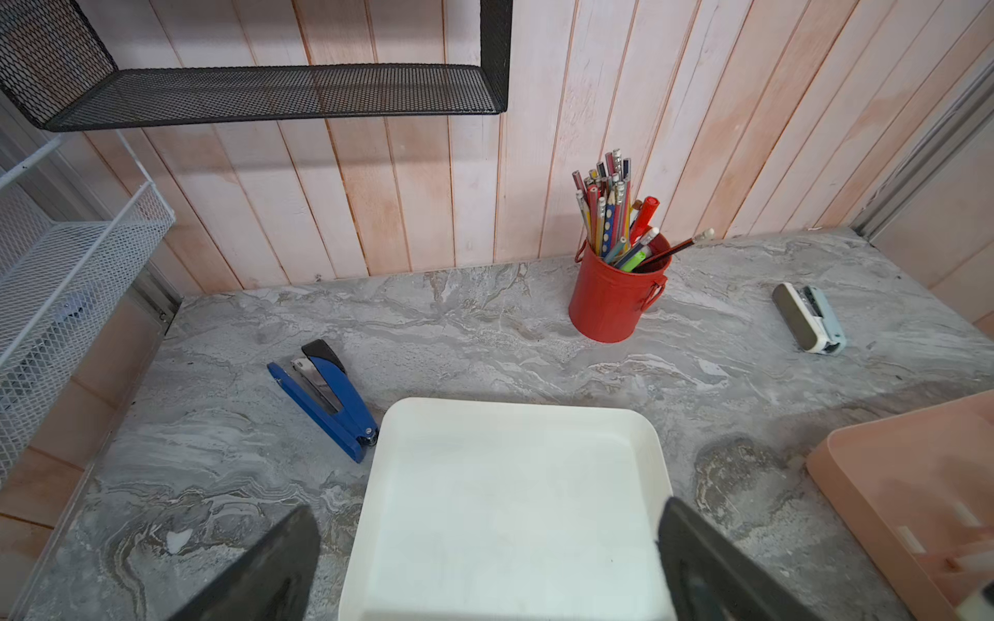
If the end effector travels 10 centimetres straight along where it's pointed, does it stop short of the white tray at [512, 507]? Return a boolean.
=> True
What is the fingertip distance to the blue stapler at [350, 425], in cm? No need to be exact. Say it as you would aloud.
=> Twenty-nine centimetres.
Relative to my gripper, is the white tray at [512, 507] on the left or the right?
=> Right.
